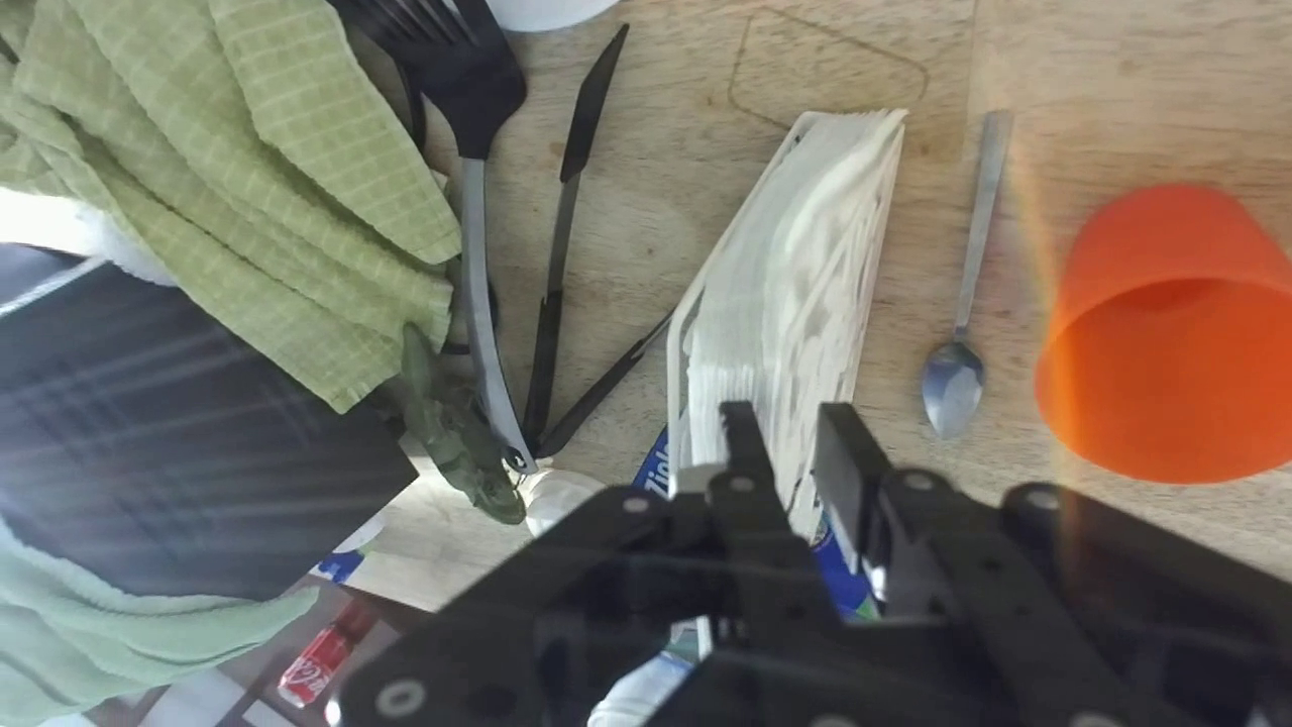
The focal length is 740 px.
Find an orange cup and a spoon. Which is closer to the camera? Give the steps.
Orange cup: at (1164, 370), depth ≈ 26.8 cm
Spoon: at (953, 370), depth ≈ 33.1 cm
Compare the depths: 26.8 < 33.1
Answer: orange cup
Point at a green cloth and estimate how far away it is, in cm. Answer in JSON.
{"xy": [199, 117], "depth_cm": 36.0}
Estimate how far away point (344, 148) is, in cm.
36.6
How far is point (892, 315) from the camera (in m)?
0.340
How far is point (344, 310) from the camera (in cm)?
44.1
